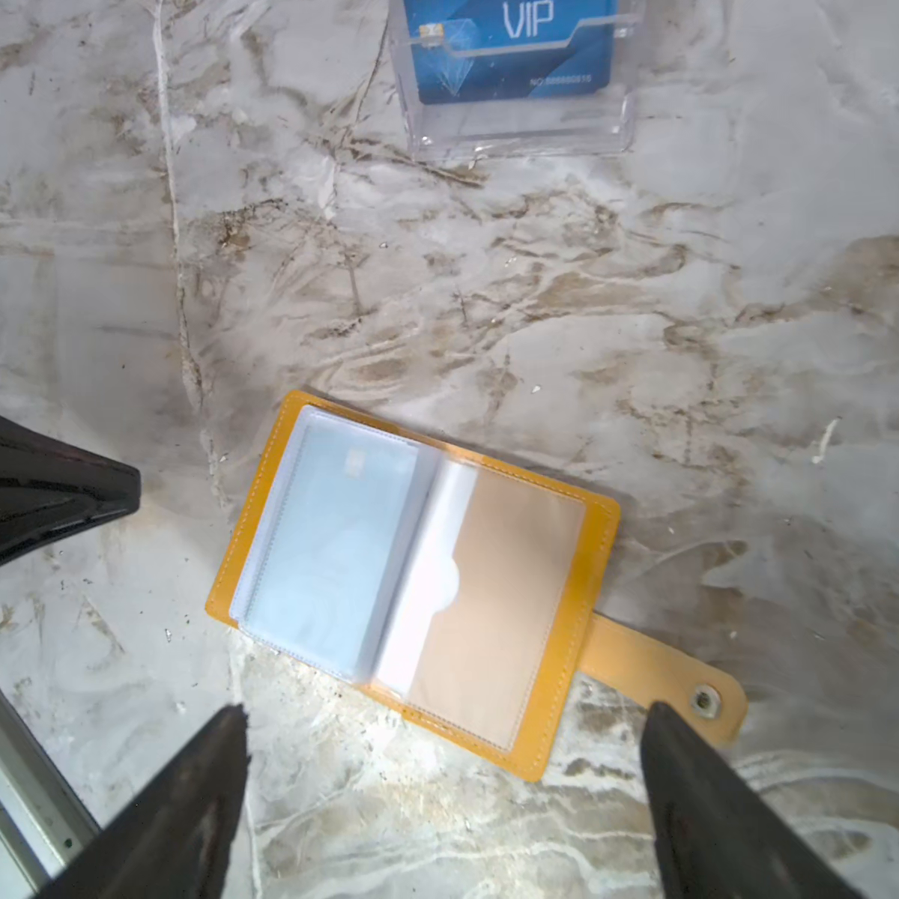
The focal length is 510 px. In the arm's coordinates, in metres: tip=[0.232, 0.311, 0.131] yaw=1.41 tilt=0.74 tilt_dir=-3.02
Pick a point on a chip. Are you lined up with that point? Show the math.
Chip: at (356, 464)
Spot straight below the gripper: (508, 650)
Offset right in the picture: about -0.061 m
Offset up in the picture: about 0.070 m
Picture right, in the arm's axes = (cos(yaw), sin(yaw)) = (cos(1.41), sin(1.41)) = (0.160, 0.987)
Picture up, in the arm's axes = (-sin(yaw), cos(yaw)) = (-0.987, 0.160)
Move = offset right * picture right + offset up * picture up = -0.061 * (0.160, 0.987) + 0.070 * (-0.987, 0.160) = (-0.079, -0.049) m
Target = tip + move = (0.232, 0.311) + (-0.079, -0.049) = (0.153, 0.262) m
Length of the move = sqrt((-0.079)^2 + (-0.049)^2) = 0.093 m
Lined up (within 0.02 m)? 0.093 >= 0.02, so no
